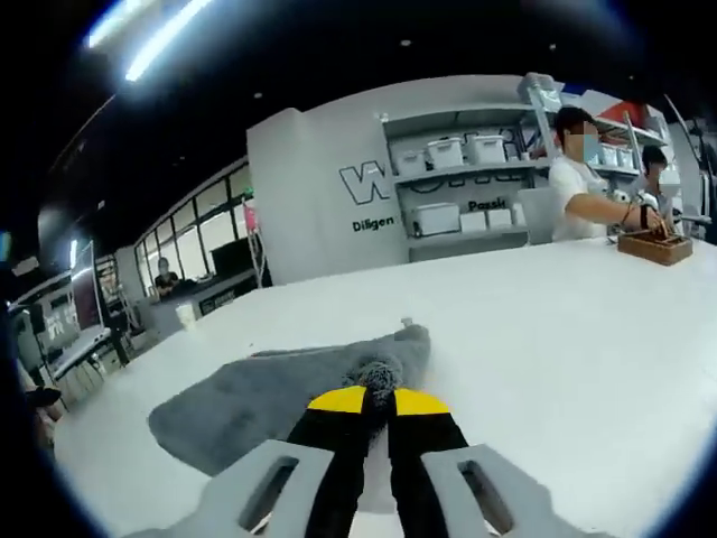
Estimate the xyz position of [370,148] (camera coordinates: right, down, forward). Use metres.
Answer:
(-0.005, -1.452, 2.354)

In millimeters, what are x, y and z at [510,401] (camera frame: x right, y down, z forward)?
(140, 123, 184)

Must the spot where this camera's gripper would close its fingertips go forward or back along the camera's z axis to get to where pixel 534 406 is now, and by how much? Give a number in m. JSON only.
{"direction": "forward", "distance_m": 0.036}

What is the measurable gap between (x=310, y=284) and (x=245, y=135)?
3.243 m

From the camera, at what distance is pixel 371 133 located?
7.558 feet

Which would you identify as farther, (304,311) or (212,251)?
(212,251)

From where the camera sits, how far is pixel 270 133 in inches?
92.61

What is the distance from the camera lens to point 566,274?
1.438 ft

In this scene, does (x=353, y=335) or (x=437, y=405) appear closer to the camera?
(x=437, y=405)

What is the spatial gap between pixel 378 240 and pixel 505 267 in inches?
80.70

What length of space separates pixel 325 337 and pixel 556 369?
0.384 metres

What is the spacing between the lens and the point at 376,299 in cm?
59.4

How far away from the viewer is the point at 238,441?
0.572ft

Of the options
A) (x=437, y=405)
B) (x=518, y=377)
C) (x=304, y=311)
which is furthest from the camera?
(x=304, y=311)

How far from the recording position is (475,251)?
231.1 centimetres

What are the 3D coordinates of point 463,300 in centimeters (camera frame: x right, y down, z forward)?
(19.2, 4.5, 46.5)

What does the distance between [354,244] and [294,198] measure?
35.90 inches

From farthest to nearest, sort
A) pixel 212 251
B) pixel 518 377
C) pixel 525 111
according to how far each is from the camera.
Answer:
1. pixel 212 251
2. pixel 525 111
3. pixel 518 377

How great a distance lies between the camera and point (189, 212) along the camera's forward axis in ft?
11.978

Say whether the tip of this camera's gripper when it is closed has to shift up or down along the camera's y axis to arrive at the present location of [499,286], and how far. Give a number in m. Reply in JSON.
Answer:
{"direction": "up", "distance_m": 0.039}

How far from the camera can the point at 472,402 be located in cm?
20.3

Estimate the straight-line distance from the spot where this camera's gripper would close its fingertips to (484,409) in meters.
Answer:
0.138

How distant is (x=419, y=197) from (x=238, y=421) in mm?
2522

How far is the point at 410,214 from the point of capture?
243.1 centimetres

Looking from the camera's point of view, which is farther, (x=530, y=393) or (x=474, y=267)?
(x=474, y=267)

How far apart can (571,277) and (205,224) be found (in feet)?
16.247

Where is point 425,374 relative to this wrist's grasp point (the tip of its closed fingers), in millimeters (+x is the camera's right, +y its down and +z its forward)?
(56, 63, 143)
